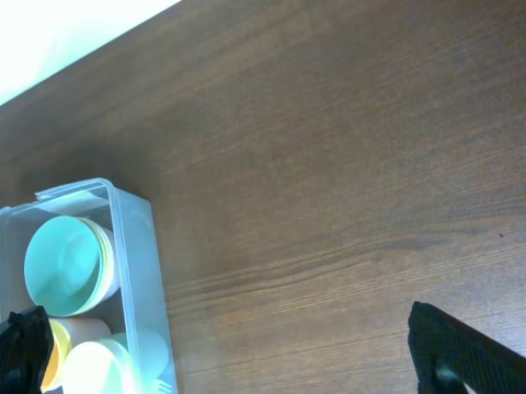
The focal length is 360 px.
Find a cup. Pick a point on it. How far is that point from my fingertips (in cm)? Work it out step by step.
Where the fingertips would meet: at (220, 326), depth ≈ 9.5 cm
Cup: at (72, 279), depth ≈ 47.3 cm
Forward = object depth - fingertip depth = 47.3 - 9.5 = 37.8 cm
Right of the fingertips ≈ -19.8 cm
Down from the fingertips ≈ 7.7 cm
Total distance = √(forward² + right² + down²) = √(37.8² + (-19.8)² + 7.7²) = 43.4 cm
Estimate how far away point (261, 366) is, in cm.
39.4
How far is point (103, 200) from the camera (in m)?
0.449
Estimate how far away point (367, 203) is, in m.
0.382
